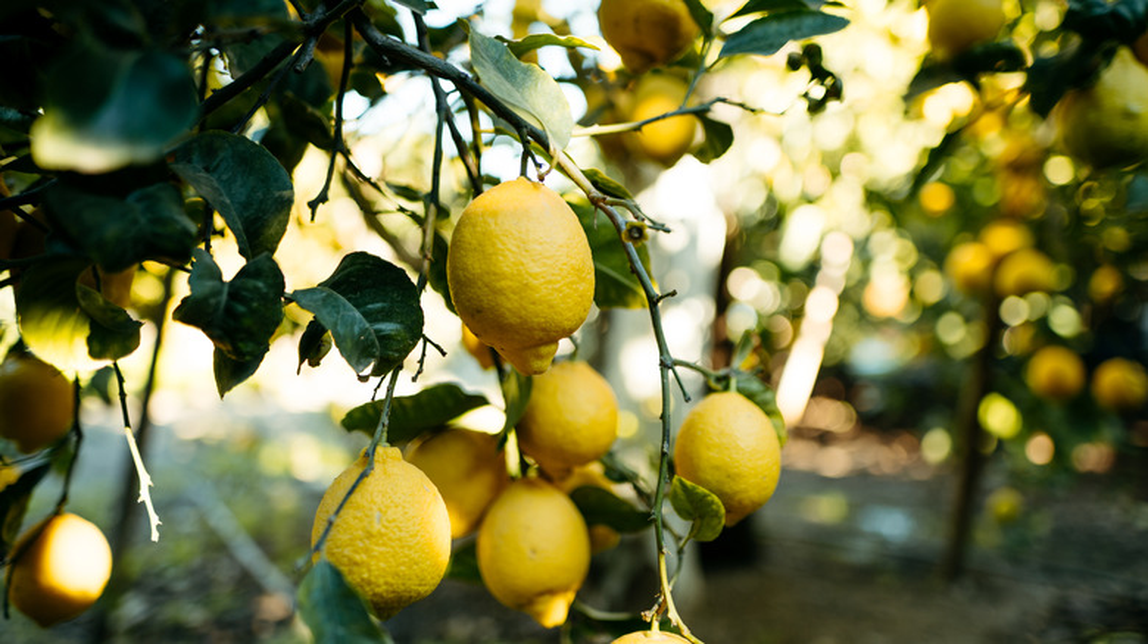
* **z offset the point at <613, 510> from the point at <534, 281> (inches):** 6.7
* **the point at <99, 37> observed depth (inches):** 11.2
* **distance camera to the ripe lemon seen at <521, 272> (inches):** 15.7
